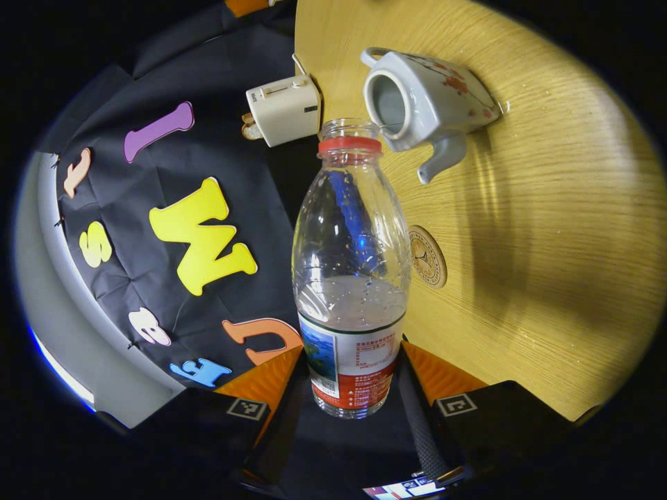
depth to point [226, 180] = 573 mm
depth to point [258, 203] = 594 mm
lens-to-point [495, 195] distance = 135 mm
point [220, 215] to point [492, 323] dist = 687 mm
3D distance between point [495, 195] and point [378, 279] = 132 mm
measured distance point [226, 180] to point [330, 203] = 615 mm
